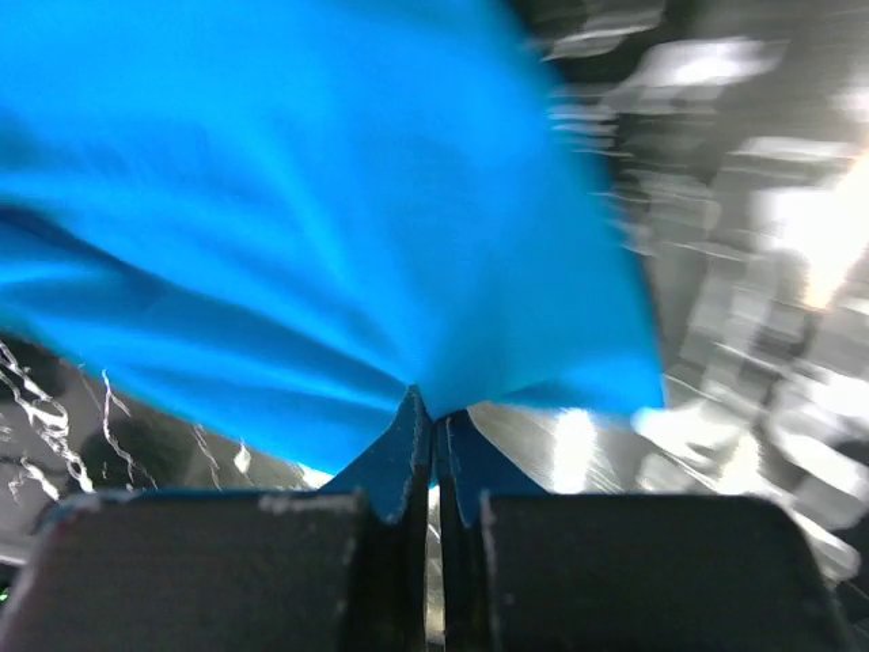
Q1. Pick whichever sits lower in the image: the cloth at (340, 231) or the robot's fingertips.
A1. In the image, the robot's fingertips appear lower than the cloth at (340, 231).

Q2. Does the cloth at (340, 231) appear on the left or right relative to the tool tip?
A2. Easy: left.

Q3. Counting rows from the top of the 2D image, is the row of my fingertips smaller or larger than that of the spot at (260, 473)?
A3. The row number is smaller for the fingertips.

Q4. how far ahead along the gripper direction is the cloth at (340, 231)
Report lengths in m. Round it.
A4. 0.03 m more.

